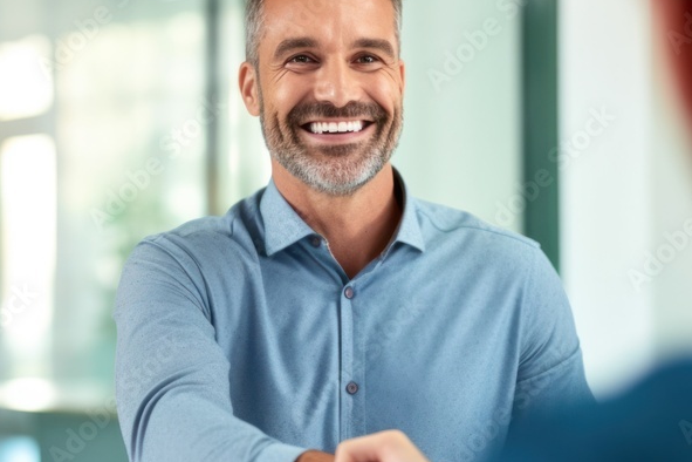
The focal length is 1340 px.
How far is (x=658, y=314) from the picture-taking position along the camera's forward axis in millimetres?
508

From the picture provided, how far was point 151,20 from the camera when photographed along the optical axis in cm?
415

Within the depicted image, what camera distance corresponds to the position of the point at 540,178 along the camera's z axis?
509cm

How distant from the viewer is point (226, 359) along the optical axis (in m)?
1.90

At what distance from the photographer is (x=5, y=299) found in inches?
153

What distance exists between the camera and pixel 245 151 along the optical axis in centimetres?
428

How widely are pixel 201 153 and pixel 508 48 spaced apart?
4.67 feet

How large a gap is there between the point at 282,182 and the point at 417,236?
247mm

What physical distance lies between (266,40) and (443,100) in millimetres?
2630

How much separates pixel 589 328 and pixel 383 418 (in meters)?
3.08

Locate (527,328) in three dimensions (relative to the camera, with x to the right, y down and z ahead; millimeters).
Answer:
(292, 158, 2153)

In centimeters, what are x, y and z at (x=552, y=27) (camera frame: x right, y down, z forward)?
(79, -78, 510)

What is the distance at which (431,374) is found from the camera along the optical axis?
2.13 metres

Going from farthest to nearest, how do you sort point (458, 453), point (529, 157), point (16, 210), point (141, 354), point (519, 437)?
point (529, 157)
point (16, 210)
point (458, 453)
point (141, 354)
point (519, 437)

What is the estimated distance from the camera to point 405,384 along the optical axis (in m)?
2.13

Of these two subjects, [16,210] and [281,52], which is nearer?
[281,52]

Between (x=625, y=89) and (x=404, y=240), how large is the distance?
2.87 m

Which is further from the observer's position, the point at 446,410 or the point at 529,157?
the point at 529,157

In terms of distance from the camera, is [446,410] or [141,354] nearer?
[141,354]

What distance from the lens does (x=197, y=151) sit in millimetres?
4221

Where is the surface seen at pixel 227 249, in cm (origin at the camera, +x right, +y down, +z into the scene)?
(-19, 3, 215)

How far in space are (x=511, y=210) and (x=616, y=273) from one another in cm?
46

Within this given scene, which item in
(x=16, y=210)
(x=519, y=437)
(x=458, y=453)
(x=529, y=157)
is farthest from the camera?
(x=529, y=157)
